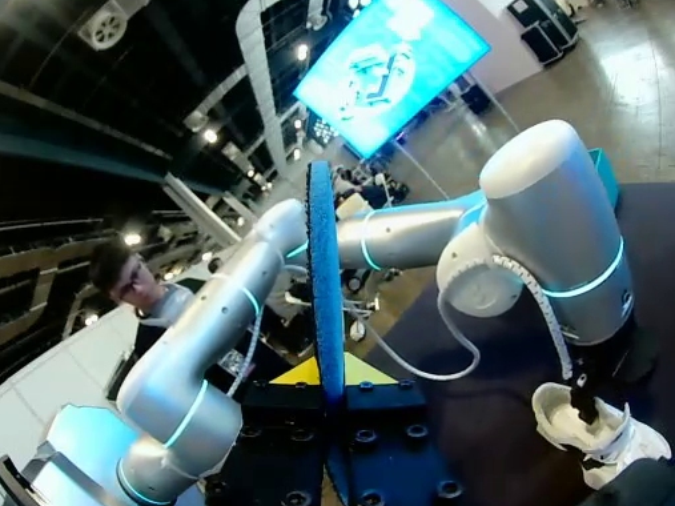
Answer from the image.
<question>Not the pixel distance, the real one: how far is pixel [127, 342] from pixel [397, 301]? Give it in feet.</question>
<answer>10.5 feet</answer>
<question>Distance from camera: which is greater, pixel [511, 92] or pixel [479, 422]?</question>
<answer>pixel [511, 92]</answer>
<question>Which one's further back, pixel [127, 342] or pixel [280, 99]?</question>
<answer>pixel [280, 99]</answer>
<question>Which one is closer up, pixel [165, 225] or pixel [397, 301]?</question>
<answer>pixel [397, 301]</answer>
